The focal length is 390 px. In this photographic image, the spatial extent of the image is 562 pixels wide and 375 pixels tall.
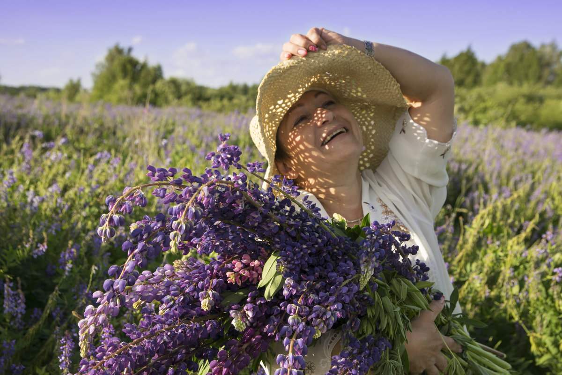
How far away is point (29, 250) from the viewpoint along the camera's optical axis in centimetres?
221

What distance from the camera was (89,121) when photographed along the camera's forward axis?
22.0 feet

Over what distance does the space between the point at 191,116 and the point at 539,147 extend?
20.8ft

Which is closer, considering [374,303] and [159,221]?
[159,221]

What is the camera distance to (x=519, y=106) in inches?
640

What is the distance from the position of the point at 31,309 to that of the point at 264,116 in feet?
5.55

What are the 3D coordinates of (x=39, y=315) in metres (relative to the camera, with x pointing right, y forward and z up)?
(-1.30, 2.08, -0.69)

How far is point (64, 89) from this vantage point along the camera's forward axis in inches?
1085

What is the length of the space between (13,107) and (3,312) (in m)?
6.35

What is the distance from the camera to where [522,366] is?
2291mm

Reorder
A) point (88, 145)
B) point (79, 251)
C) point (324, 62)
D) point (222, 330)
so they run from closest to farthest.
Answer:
point (222, 330) → point (324, 62) → point (79, 251) → point (88, 145)

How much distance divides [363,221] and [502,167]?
13.8 ft

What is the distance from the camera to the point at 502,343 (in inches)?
103

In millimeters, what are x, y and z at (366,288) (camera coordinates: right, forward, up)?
(227, 1022, -265)

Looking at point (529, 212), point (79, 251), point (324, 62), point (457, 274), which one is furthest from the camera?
point (529, 212)

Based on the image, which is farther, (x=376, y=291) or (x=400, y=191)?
(x=400, y=191)

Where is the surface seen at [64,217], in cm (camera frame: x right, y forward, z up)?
(-146, 261, -20)

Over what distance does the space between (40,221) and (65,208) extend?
0.52ft

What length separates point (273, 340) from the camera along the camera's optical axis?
105cm

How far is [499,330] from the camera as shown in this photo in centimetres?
262

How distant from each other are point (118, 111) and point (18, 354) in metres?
6.70

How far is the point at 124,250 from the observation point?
80cm

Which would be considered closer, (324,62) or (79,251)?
(324,62)
